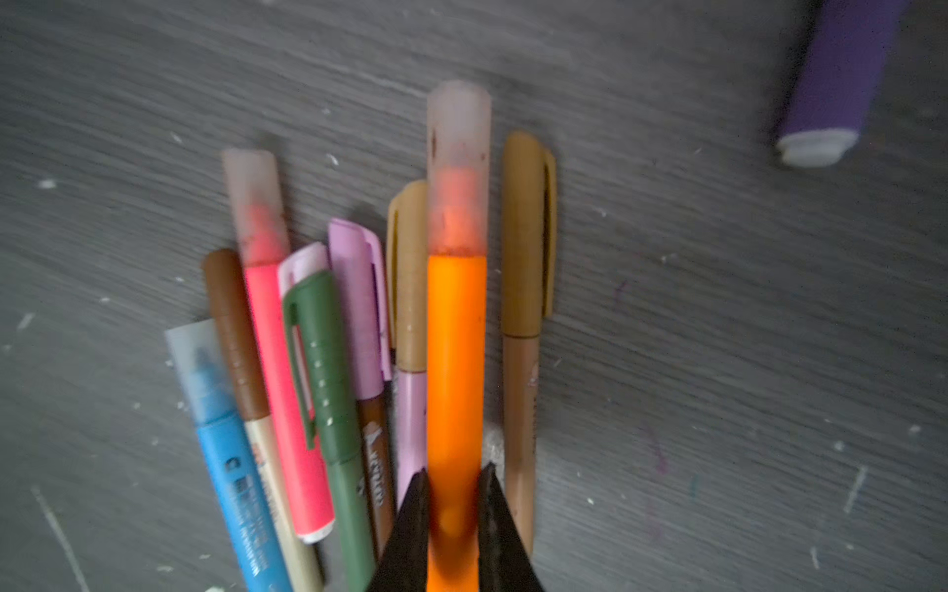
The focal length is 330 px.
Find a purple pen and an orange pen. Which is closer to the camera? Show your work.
Purple pen: at (357, 262), depth ≈ 10.9 cm
Orange pen: at (449, 311), depth ≈ 8.1 cm
Depths: 8.1 < 10.9
Answer: orange pen
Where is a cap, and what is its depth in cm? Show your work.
Location: (222, 264)
Edges: (218, 250), (252, 420)
Size in pixels = sqrt((252 - 218)^2 + (420 - 250)^2) = 173 px
Physical size ≈ 5.9 cm
Depth = focal length * physical size / size in pixels = 330 * 5.9 / 173 = 11.3 cm
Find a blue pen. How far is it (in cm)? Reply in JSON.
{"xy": [192, 340], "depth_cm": 12.3}
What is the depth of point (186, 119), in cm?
12.1
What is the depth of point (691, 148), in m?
0.103
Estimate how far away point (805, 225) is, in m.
0.102
